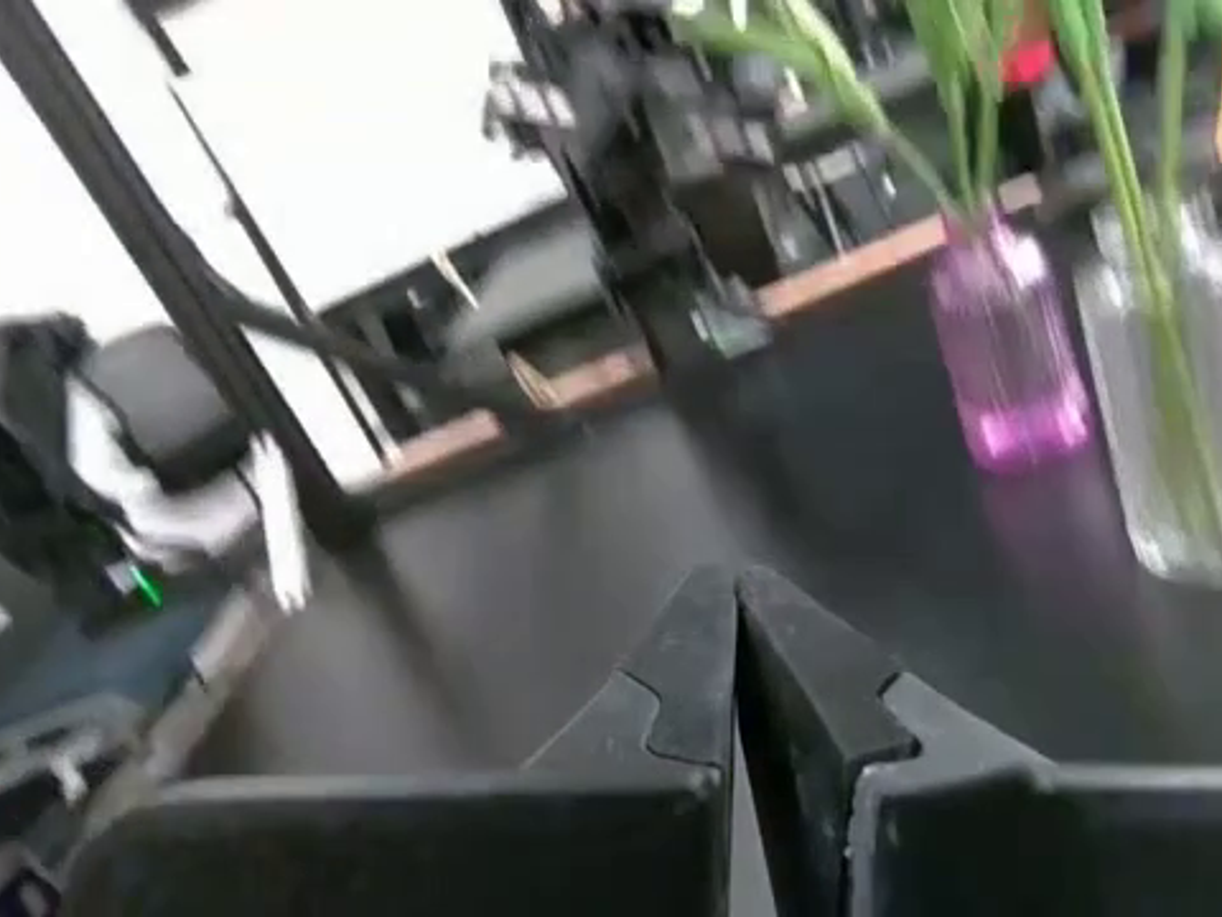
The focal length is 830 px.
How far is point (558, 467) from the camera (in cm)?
69.6
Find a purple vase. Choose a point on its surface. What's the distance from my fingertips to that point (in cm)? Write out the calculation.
Where the fingertips would meet: pixel (747, 598), depth: about 10.9 cm
Purple vase: pixel (1004, 345), depth: about 40.2 cm
Forward = object depth - fingertip depth = 40.2 - 10.9 = 29.3 cm
Right of the fingertips: about 15.4 cm
Down from the fingertips: about -7.3 cm
Straight-line distance = sqrt(forward^2 + right^2 + down^2) = sqrt(29.3^2 + 15.4^2 + (-7.3)^2) = 33.9 cm
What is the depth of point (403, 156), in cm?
312.0
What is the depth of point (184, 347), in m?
0.72
